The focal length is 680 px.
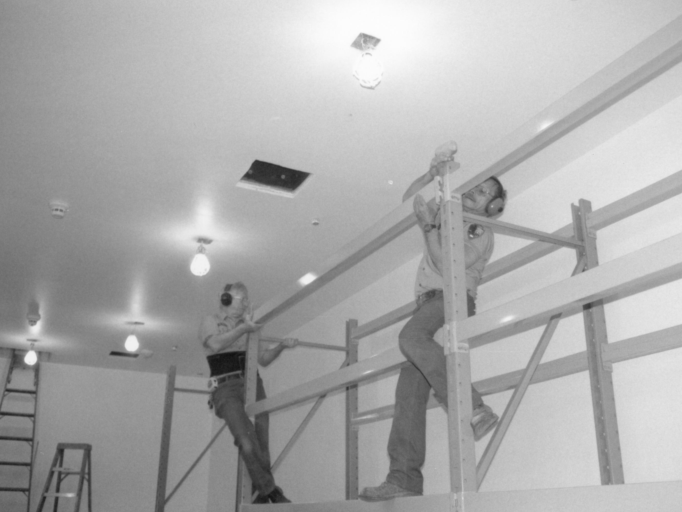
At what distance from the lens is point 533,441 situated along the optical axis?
148 inches

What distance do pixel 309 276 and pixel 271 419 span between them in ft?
14.2

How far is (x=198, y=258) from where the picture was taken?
198 inches

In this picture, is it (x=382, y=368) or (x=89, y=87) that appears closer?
(x=382, y=368)

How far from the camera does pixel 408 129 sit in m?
3.79

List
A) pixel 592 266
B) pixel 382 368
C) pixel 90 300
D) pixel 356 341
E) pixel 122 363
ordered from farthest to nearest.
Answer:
1. pixel 122 363
2. pixel 90 300
3. pixel 356 341
4. pixel 592 266
5. pixel 382 368

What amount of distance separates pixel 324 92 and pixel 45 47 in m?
1.34

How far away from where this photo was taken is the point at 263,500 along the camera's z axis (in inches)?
154

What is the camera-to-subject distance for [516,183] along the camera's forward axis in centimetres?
418

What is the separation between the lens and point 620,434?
129 inches

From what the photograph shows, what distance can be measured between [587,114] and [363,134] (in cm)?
187

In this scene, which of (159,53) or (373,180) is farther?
(373,180)

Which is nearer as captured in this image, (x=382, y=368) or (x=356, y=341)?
(x=382, y=368)

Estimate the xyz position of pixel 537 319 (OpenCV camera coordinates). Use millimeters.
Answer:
(1043, 339, 3649)

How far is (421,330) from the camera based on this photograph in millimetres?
2700

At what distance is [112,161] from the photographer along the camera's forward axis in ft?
13.7

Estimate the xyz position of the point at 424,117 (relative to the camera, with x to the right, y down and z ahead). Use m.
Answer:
(0.45, -0.74, 3.68)

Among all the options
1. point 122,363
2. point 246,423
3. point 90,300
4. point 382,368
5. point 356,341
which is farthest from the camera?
point 122,363

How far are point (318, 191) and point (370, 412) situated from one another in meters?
1.55

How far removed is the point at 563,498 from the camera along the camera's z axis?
1.77 meters

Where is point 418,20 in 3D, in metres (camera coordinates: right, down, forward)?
(0.33, -1.01, 2.96)

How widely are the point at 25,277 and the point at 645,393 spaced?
5.34m

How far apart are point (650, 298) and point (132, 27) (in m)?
2.71
